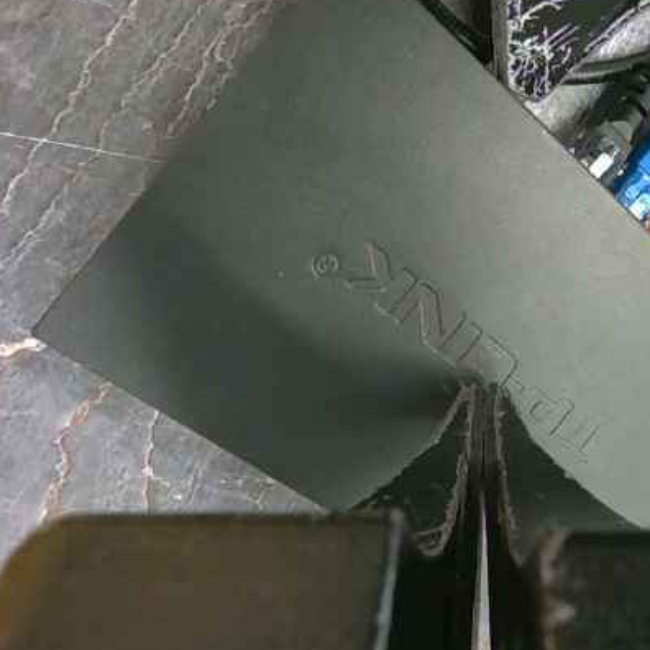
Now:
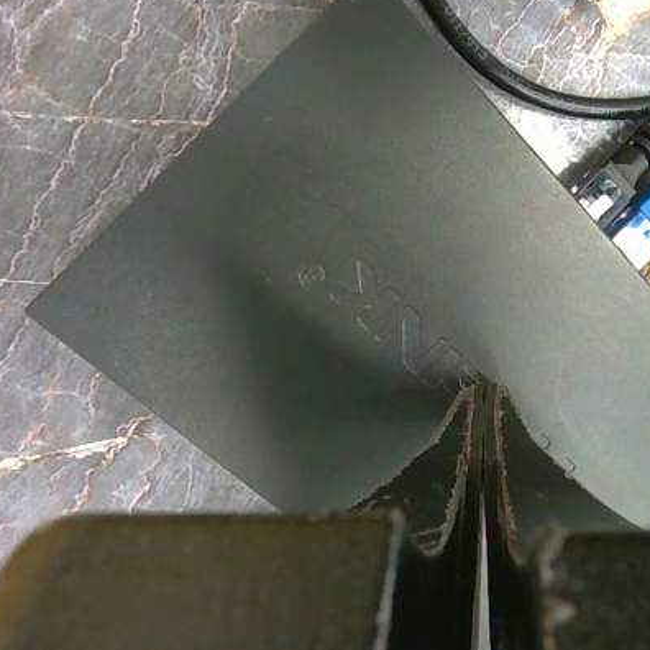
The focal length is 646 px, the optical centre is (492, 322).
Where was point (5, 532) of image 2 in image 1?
[19, 420]
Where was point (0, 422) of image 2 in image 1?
[25, 298]
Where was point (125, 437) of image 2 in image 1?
hidden
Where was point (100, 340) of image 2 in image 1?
[168, 201]
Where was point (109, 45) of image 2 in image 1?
out of view
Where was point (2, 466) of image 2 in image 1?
[22, 347]
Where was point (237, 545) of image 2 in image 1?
on the gripper
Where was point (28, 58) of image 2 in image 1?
out of view
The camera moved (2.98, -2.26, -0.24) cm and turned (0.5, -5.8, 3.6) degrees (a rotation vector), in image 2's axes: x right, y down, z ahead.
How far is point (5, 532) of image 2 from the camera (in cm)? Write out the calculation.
In image 1: (19, 420)
Lens distortion: too large to triangulate
Depth: about 16.1 cm
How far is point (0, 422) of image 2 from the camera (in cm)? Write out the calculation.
In image 1: (25, 298)
Lens distortion: too large to triangulate
Depth: about 15.5 cm
